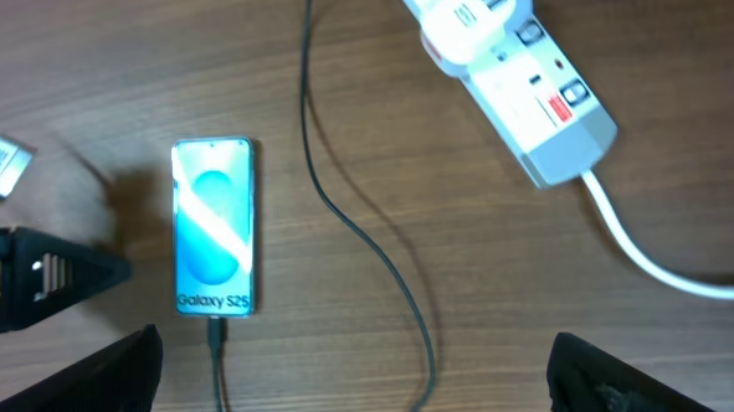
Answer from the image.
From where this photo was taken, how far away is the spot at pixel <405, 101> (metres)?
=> ~0.323 m
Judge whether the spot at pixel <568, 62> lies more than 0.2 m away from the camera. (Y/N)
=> Y
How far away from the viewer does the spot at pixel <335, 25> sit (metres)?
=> ~0.333 m
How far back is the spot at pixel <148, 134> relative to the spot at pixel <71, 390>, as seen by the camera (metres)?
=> ~0.281 m
